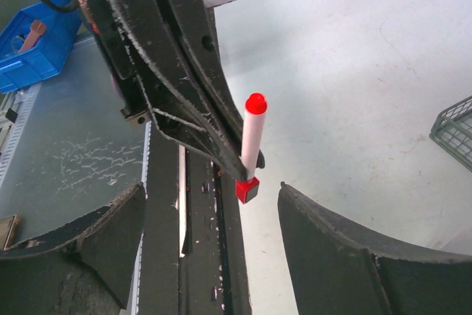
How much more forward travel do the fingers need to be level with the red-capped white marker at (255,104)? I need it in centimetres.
About 1.2cm along the axis.
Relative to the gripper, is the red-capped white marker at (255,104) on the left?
No
